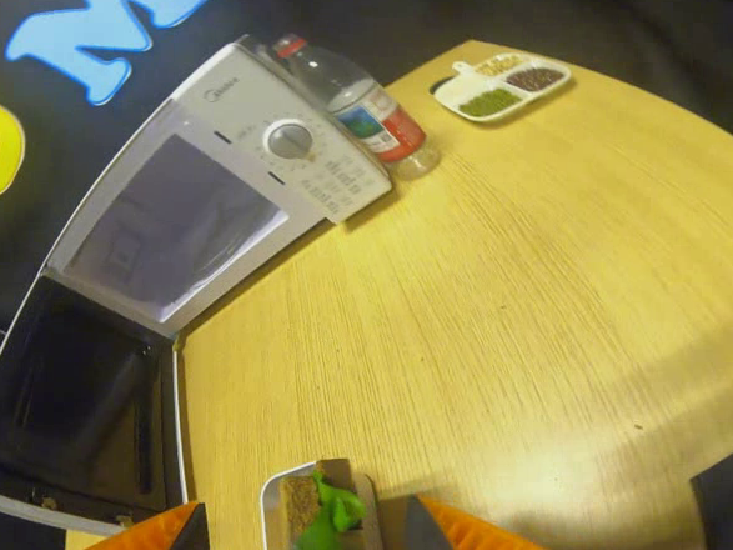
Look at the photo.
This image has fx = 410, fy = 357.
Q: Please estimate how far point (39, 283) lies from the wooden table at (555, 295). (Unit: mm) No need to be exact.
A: About 540 mm
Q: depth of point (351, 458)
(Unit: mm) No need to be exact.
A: About 268 mm
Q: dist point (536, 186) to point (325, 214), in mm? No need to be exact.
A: About 213 mm
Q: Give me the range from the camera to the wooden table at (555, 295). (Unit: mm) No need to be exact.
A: About 255 mm
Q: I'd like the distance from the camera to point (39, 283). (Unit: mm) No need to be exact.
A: About 388 mm
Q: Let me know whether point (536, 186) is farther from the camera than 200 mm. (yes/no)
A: Yes
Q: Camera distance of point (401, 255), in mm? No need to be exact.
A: About 370 mm
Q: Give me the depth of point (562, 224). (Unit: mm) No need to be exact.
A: About 283 mm
